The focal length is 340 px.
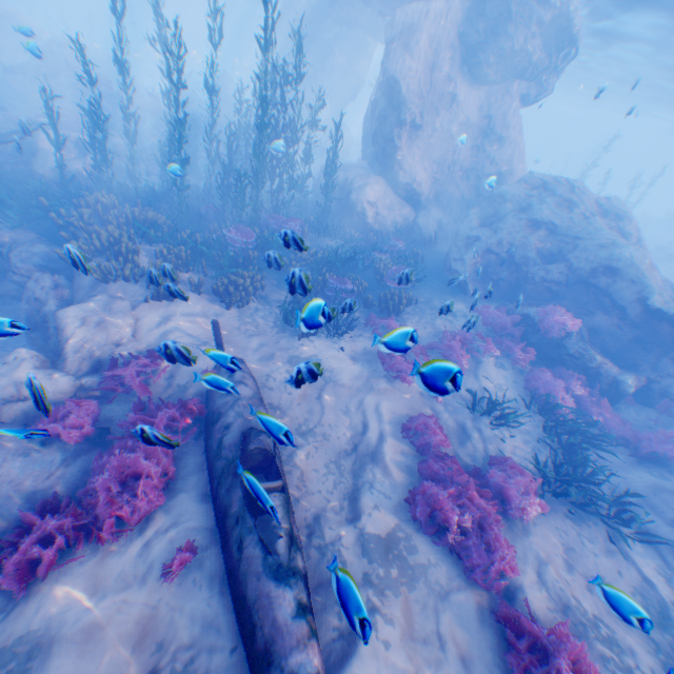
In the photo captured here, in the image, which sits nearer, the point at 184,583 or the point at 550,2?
the point at 184,583

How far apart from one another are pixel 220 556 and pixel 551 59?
24.0 m

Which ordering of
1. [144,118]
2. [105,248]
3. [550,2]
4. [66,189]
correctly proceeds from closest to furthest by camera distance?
[105,248]
[66,189]
[550,2]
[144,118]

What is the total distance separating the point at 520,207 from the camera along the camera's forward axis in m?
15.3

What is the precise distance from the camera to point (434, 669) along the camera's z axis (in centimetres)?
438

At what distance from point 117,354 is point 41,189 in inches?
348

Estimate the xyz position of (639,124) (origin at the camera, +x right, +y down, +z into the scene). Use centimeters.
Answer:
(4708, -3300, 5241)

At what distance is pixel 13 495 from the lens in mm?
5258

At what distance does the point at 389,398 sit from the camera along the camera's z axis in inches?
374

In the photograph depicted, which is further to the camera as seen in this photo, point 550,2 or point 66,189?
point 550,2

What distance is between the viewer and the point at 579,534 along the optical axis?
7367mm

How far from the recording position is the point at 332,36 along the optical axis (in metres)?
25.2

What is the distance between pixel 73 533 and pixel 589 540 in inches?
384

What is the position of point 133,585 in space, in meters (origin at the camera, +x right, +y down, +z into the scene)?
(-2.83, 3.45, 4.68)

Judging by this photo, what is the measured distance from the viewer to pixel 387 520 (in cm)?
635

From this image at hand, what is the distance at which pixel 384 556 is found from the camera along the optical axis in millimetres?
5695

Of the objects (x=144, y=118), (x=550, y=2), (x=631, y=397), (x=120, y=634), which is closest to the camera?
(x=120, y=634)

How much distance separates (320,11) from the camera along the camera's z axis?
23812mm

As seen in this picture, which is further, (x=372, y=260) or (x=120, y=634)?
(x=372, y=260)

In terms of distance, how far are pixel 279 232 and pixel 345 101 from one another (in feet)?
106

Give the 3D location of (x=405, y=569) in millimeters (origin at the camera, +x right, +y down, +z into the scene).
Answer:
(1141, 3841, 5574)

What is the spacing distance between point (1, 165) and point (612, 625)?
79.6ft

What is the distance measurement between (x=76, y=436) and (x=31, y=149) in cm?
1577
